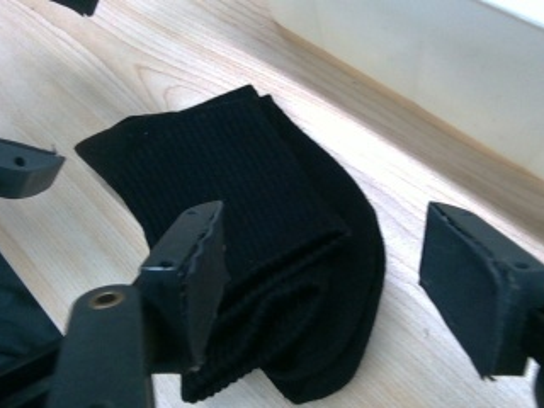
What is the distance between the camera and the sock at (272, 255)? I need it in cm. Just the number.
14.7
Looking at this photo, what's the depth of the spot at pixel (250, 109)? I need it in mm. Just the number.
173
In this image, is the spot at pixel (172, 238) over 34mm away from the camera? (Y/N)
Y.
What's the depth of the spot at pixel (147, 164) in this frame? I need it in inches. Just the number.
6.8
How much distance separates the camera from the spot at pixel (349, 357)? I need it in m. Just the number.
0.141
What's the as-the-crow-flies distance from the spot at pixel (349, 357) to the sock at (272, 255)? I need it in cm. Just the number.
4.9
